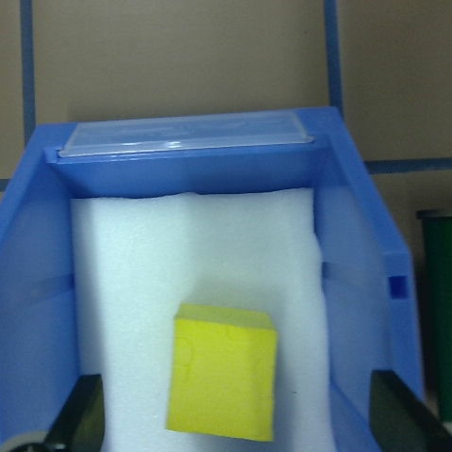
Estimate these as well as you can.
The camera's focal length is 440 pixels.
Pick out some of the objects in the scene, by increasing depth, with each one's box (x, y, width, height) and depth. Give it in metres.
yellow block: [167, 304, 111, 137]; 0.239 m
white foam sheet: [73, 188, 261, 264]; 0.305 m

